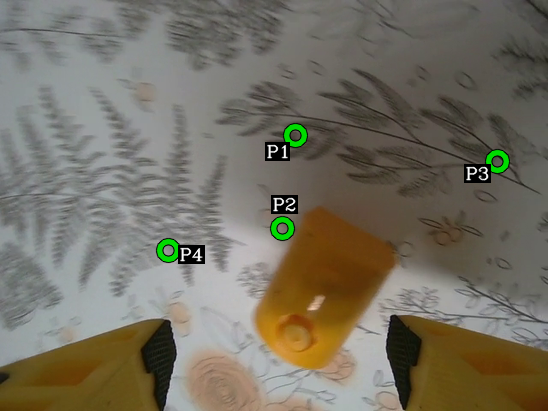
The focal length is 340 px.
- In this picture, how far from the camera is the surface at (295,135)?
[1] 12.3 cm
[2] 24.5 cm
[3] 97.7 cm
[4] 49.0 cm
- [1] 12.3 cm
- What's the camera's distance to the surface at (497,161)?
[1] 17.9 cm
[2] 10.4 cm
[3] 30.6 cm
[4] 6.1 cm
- [2] 10.4 cm
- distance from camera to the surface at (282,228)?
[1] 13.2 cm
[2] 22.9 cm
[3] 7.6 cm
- [1] 13.2 cm
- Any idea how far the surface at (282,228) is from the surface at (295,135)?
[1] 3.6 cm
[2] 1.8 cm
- [1] 3.6 cm
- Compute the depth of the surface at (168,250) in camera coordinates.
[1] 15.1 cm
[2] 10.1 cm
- [1] 15.1 cm
